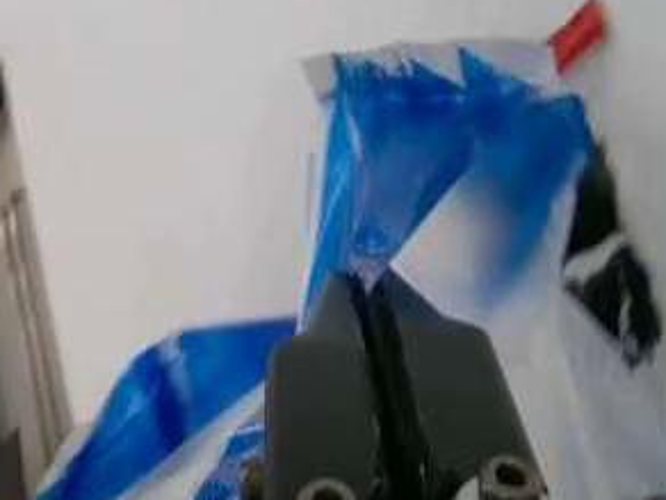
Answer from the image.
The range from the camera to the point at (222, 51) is 75.0 cm.
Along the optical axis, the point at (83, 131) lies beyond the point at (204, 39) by 17.4 cm.
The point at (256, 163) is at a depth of 72.5 cm.
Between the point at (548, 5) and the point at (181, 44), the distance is 41.5 cm.
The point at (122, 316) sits 90.4 cm from the camera.
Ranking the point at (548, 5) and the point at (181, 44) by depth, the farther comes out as the point at (181, 44).
